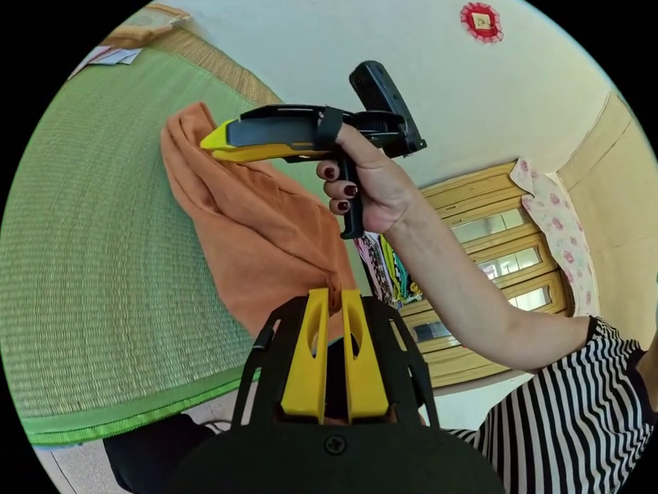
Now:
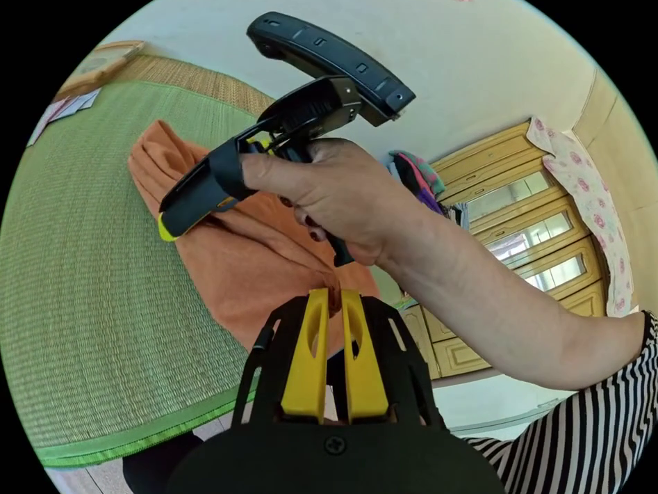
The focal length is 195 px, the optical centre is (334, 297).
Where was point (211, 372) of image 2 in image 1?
[219, 349]
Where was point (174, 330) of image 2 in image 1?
[188, 304]
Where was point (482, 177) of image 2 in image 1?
[461, 209]
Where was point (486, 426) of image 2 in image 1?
hidden
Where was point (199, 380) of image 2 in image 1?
[207, 356]
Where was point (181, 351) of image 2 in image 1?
[193, 324]
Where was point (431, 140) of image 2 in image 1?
[420, 169]
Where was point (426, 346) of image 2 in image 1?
hidden
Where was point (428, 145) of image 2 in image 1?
[416, 173]
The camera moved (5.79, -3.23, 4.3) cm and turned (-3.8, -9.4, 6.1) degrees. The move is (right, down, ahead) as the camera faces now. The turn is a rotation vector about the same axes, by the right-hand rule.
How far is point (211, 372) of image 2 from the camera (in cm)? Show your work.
Match in image 1: (219, 349)
Lens distortion: too large to triangulate
Depth by eye ≈ 22.9 cm
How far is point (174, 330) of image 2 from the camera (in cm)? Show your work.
Match in image 1: (188, 304)
Lens distortion: too large to triangulate
Depth by eye ≈ 20.8 cm
